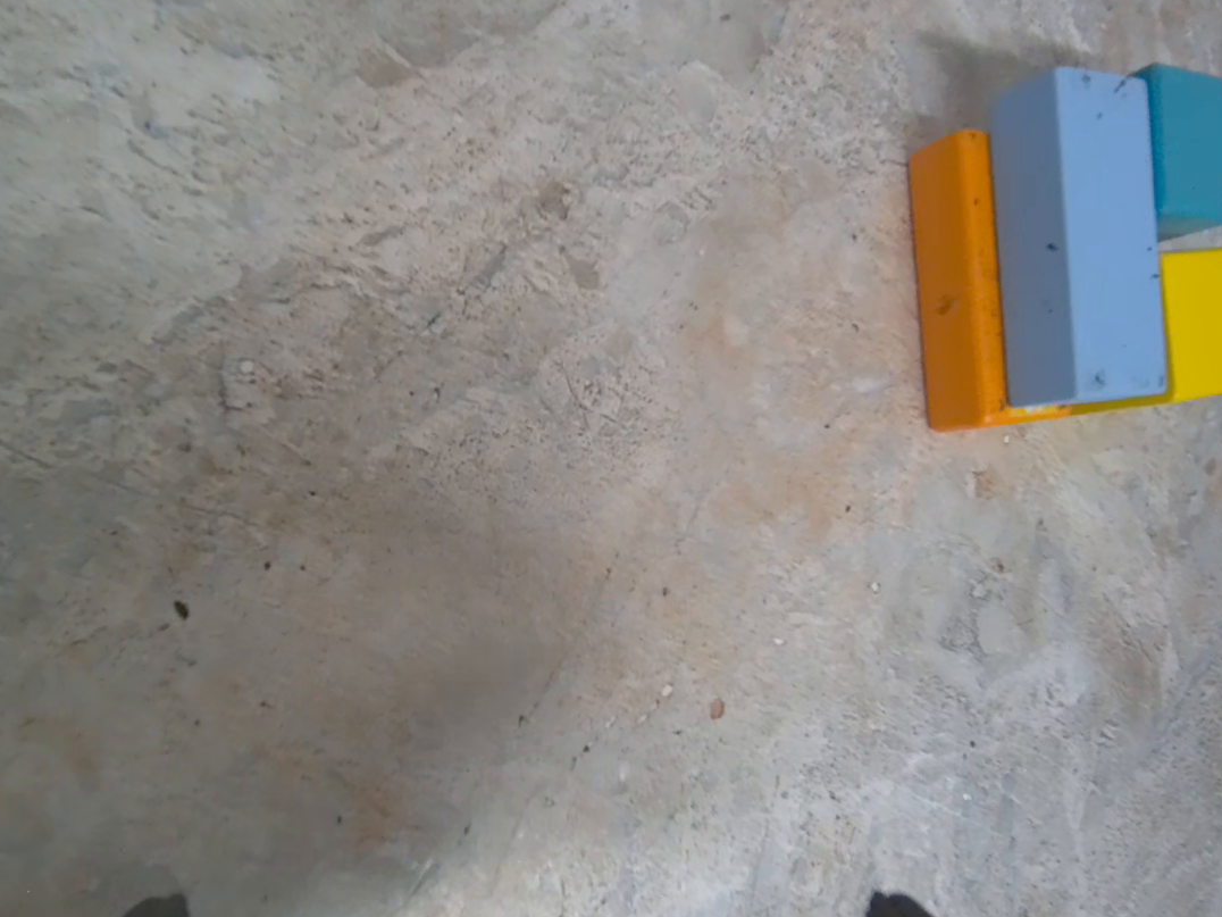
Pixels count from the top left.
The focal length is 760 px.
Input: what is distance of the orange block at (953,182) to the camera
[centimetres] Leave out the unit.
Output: 16.2
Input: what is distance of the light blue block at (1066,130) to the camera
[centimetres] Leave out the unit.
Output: 14.9
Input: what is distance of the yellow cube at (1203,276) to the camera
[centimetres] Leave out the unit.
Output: 16.5
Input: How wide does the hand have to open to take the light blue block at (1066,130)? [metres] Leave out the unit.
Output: 0.032
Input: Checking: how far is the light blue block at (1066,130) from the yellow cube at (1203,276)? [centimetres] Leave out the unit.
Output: 5.0
